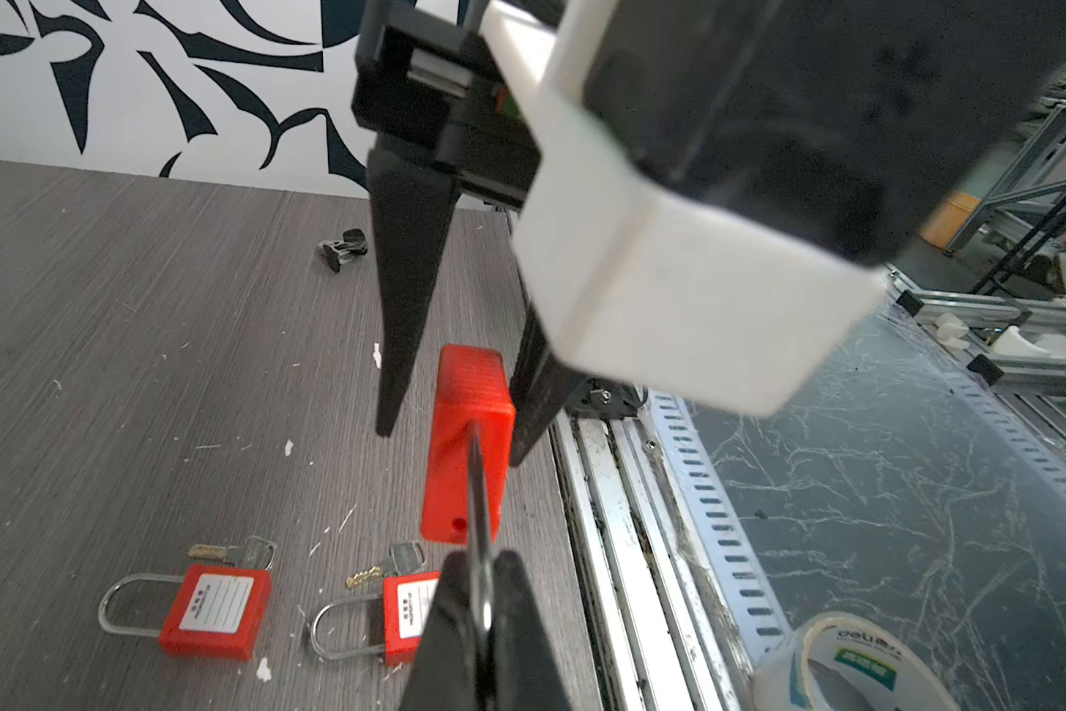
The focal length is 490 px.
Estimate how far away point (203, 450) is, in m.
0.36
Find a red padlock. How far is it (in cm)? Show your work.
Location: (472, 388)
Opposite edges: (430, 441), (509, 450)
Apparent size = sqrt((509 - 430)**2 + (450 - 441)**2) = 80 px
Physical size ~ 2.0 cm
Depth = focal length * physical size / apparent size = 490 * 2.0 / 80 = 12.2 cm
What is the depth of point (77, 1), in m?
0.57
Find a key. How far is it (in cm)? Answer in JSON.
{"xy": [404, 562], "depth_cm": 32.4}
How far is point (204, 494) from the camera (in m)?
0.34
